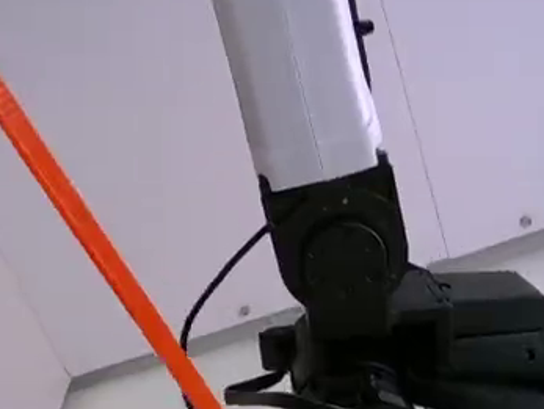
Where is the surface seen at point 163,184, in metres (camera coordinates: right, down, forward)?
(-0.149, -0.028, 0.834)

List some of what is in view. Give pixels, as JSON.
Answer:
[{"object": "strap", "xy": [63, 209]}]

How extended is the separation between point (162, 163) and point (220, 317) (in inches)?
10.02

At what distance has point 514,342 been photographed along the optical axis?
296mm

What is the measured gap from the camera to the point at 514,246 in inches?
36.38

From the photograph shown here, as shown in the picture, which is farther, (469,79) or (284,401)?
(469,79)

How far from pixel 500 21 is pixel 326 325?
2.121ft

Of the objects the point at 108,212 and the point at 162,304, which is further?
the point at 162,304

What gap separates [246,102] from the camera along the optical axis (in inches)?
10.33

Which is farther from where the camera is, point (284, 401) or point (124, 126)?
point (124, 126)

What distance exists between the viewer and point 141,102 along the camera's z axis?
792mm

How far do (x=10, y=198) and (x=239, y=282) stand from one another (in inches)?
13.70

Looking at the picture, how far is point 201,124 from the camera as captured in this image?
2.663 feet

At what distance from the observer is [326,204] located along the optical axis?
266 millimetres

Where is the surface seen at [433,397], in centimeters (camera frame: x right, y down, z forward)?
(7.5, 9.1, 29.6)

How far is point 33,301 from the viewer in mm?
881

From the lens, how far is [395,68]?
0.814m

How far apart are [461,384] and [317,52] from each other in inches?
6.55
